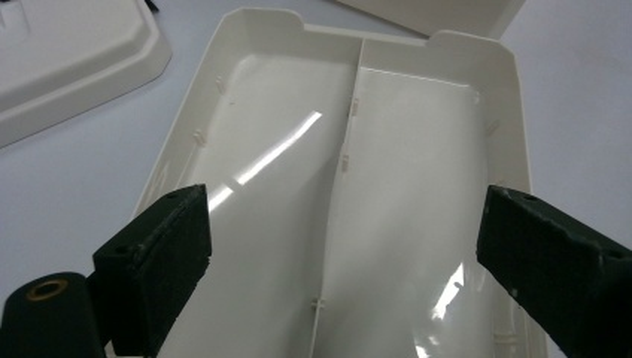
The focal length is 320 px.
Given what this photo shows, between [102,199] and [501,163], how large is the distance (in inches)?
8.39

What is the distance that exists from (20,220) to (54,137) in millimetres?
50

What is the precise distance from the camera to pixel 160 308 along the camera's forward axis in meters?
0.069

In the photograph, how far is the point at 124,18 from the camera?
191 millimetres

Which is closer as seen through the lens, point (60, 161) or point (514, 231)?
point (514, 231)

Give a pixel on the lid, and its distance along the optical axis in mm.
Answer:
(67, 60), 177 mm

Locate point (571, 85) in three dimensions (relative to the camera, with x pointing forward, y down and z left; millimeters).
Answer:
(204, -59, -164)

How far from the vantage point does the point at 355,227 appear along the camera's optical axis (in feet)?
0.538

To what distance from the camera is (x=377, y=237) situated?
0.162 m

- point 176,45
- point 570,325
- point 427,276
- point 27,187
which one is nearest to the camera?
point 570,325

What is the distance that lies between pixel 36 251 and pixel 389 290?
0.175 metres

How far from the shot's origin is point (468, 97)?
0.200m

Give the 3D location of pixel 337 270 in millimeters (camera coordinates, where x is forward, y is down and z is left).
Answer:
(155, 44, -11)

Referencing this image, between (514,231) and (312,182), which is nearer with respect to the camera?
(514,231)

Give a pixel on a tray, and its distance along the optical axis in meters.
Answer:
[343,252], 0.159 meters

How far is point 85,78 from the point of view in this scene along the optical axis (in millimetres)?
185

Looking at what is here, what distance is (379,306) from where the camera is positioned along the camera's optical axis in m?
0.148

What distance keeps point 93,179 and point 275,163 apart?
100mm

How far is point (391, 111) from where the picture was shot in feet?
0.638
